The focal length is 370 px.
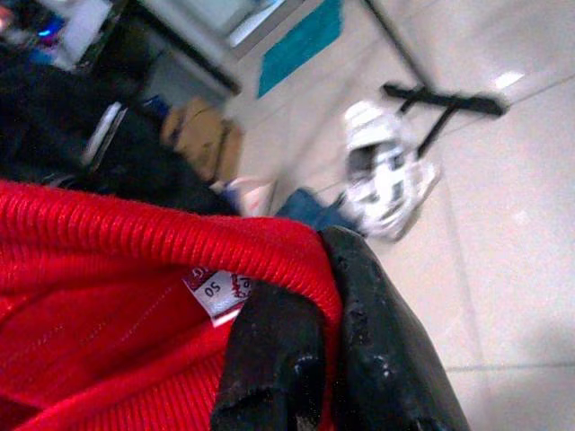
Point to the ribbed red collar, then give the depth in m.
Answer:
[135,238], 0.057 m

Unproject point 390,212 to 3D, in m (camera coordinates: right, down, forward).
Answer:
(0.232, -0.001, 0.805)

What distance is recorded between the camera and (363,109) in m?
1.098

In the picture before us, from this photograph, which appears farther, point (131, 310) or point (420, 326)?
point (131, 310)

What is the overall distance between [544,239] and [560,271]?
6.5cm

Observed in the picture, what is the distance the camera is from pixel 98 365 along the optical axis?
0.094m

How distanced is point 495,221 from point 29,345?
81.5 centimetres

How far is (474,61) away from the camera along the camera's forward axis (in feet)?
3.033

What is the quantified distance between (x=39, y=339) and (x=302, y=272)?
69 millimetres

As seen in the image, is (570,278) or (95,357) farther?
(570,278)

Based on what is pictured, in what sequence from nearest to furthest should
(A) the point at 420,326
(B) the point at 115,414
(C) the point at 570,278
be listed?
(A) the point at 420,326 → (B) the point at 115,414 → (C) the point at 570,278

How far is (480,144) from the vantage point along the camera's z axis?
2.700 feet

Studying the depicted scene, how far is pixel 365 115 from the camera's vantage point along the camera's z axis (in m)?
1.067

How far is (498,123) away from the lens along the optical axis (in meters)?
0.814

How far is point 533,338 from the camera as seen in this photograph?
623 mm

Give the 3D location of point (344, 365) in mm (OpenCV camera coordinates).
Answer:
(9, 24, 58)

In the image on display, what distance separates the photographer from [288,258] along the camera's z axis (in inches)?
2.38
